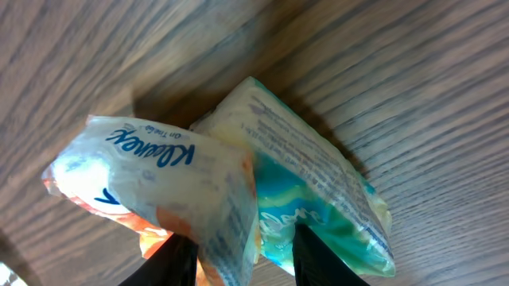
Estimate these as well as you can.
Is the x-value of the tissue pack @ column 152, row 183 larger than that of the teal pack @ column 318, row 207 in the image? no
If the hand sits mid-frame, which side of it, right or left, has less room to spare because of the tissue pack @ column 152, row 183? left
